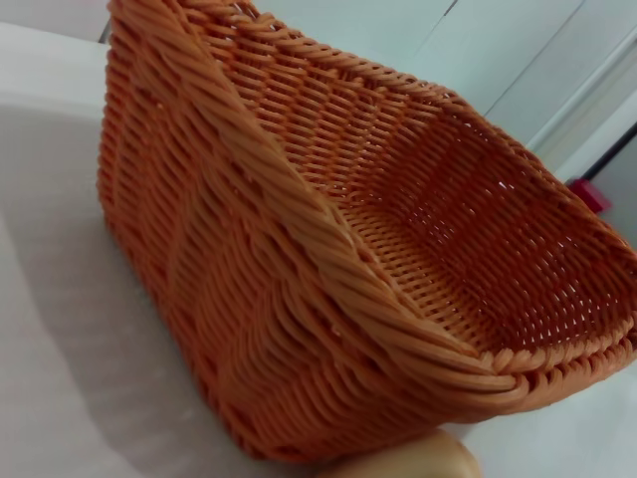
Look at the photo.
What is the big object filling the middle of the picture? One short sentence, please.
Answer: It is a woven wicker-style basket.
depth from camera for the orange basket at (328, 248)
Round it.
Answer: It's roughly 14 cm from the lens.
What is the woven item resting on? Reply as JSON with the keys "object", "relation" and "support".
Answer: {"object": "woven basket", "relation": "on", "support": "white surface"}
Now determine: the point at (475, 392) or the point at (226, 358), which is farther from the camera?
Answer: The point at (226, 358), I'd say.
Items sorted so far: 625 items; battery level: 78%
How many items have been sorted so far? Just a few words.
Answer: 625 items
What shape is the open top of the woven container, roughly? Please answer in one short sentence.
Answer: Its open top is roughly rectangular with rounded corners.
